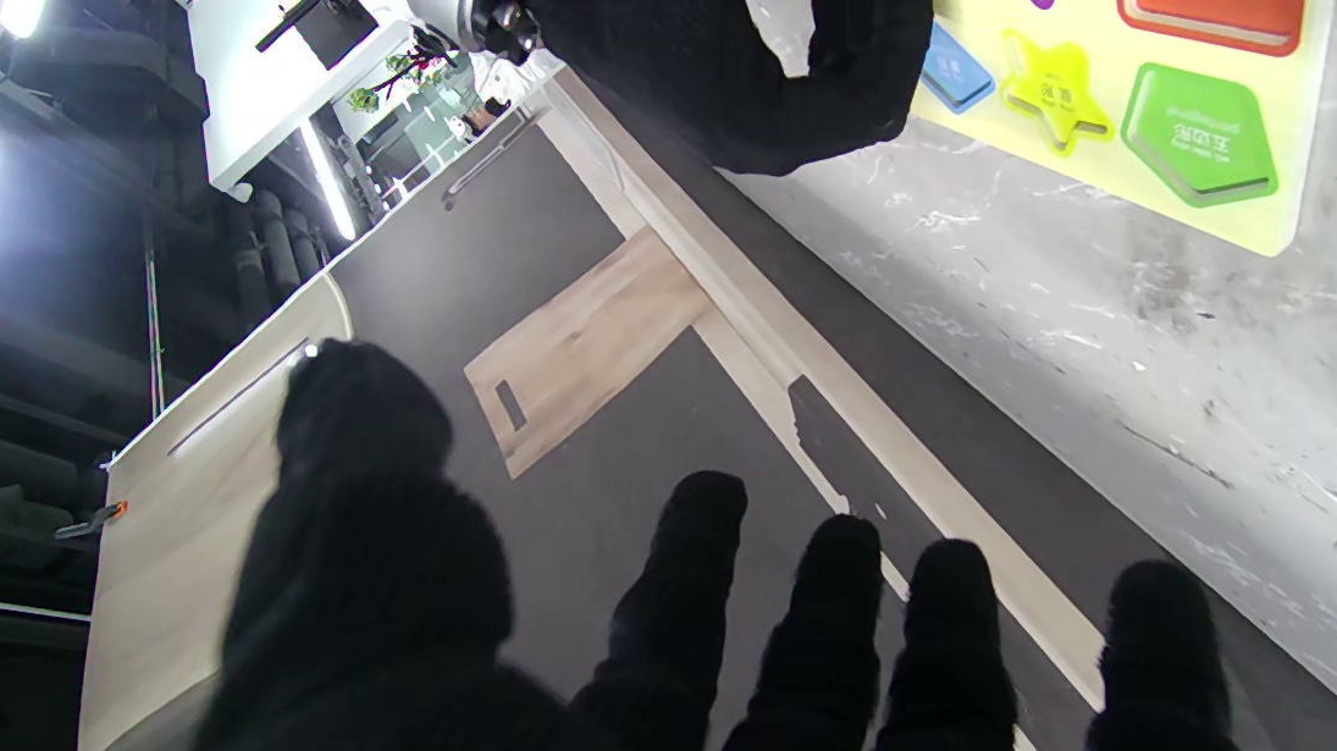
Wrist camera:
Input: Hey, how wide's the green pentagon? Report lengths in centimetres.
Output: 4.5 centimeters.
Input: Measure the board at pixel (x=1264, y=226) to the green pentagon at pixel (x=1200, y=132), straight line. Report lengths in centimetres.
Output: 3.5 centimeters.
